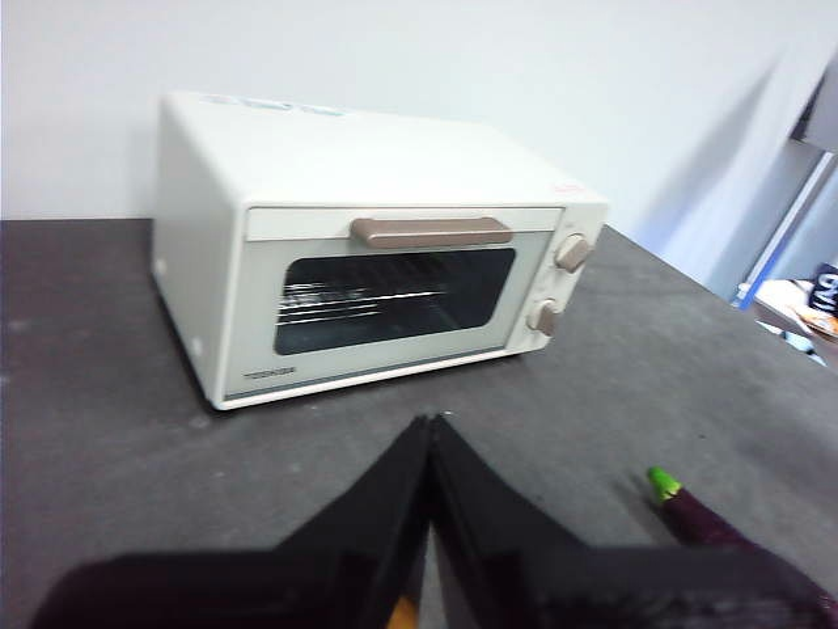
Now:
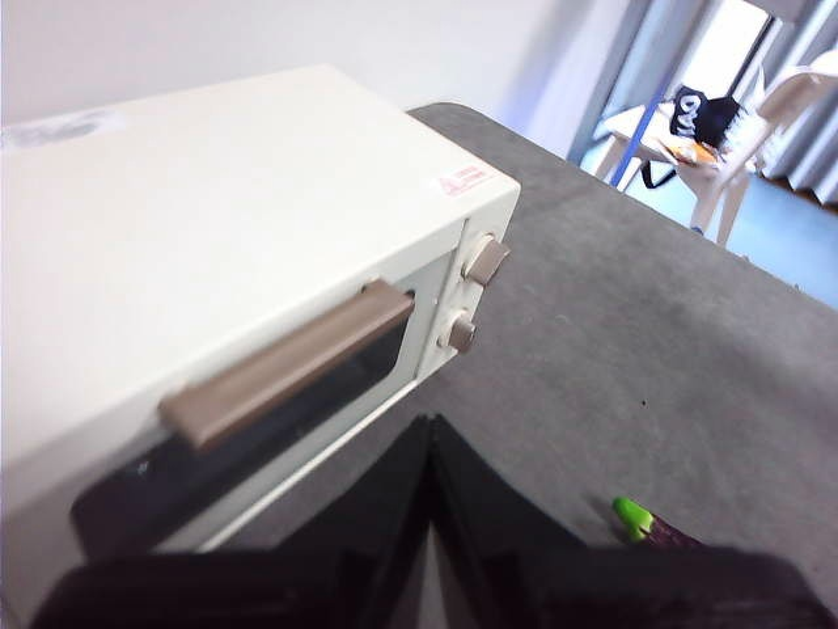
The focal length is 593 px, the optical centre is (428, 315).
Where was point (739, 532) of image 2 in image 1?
[768, 544]
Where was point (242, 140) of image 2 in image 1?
[426, 140]
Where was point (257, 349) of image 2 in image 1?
[409, 219]
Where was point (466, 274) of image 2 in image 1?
[558, 261]
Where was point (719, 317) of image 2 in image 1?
[798, 405]
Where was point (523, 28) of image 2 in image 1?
[660, 170]
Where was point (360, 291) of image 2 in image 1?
[480, 218]
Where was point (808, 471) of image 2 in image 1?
out of view
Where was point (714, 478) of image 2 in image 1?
[755, 503]
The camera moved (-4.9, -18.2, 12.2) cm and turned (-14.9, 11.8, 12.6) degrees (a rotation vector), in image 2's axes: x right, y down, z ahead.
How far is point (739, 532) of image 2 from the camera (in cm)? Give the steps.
Match in image 1: (768, 544)
Lens distortion: small
Without the rotation = (768, 544) rotated by (14.9, -11.8, -12.6) degrees = (630, 313)
Disparity in y = 313 - 532 = -219 px
Pixels from centre = 313 - 315 = -2 px
Depth = (focal length * move down - pixels from centre * move ahead) / disparity = (593 * (-18.2) - (-2) * 12.2) / (-219) = (-10792.6 - (-24.4)) / (-219) = -10768.2 / (-219) = 49.2 cm
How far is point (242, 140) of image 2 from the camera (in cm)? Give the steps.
Match in image 1: (426, 140)
Lens distortion: small
Without the rotation = (426, 140) rotated by (14.9, -11.8, -12.6) degrees = (231, -34)
Disparity in y = -34 - 140 = -174 px
Pixels from centre = -34 - 315 = -349 px
Depth = (focal length * move down - pixels from centre * move ahead) / disparity = (593 * (-18.2) - (-349) * 12.2) / (-174) = (-10792.6 - (-4257.8)) / (-174) = -6534.8 / (-174) = 37.6 cm
